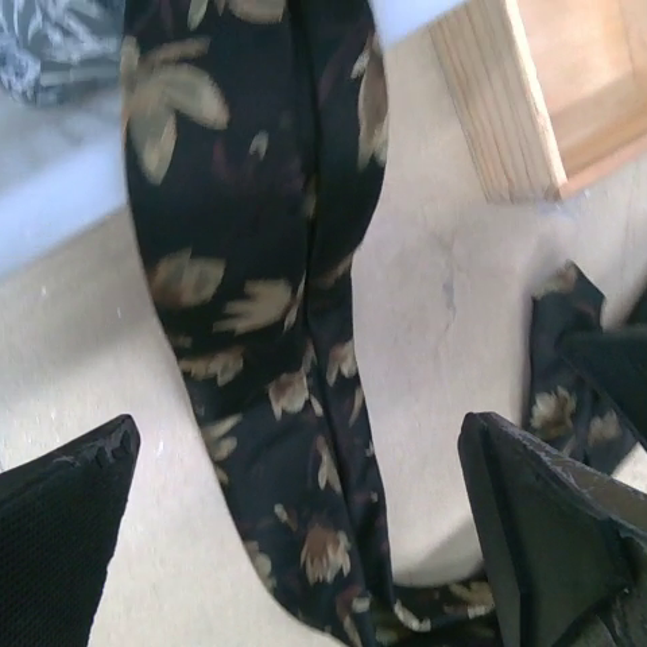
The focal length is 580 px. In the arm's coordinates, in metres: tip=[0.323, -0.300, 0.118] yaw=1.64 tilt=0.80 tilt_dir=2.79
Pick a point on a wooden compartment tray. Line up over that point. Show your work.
Wooden compartment tray: pixel (582, 77)
Where the gripper would land: (245, 376)
Error right in the picture: about 0.183 m
Error up in the picture: about 0.135 m
Picture right, in the arm's axes = (cos(yaw), sin(yaw)) = (cos(1.64), sin(1.64)) = (-0.069, 0.998)
Picture up, in the arm's axes = (-sin(yaw), cos(yaw)) = (-0.998, -0.069)
Move = error right * picture right + error up * picture up = 0.183 * (-0.069, 0.998) + 0.135 * (-0.998, -0.069) = (-0.147, 0.173) m
New position = tip + move = (0.323, -0.300) + (-0.147, 0.173) = (0.176, -0.127) m
Length of the move = sqrt((-0.147)^2 + 0.173^2) = 0.227 m
Already lined up (within 0.02 m)? 0.227 >= 0.02, so no
